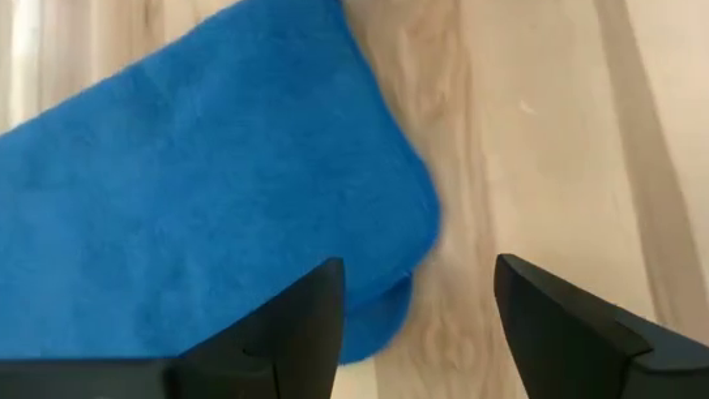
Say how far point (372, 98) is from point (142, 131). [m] 0.102
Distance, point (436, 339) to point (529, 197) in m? 0.057
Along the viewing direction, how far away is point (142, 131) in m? 0.185
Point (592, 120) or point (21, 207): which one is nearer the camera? point (592, 120)
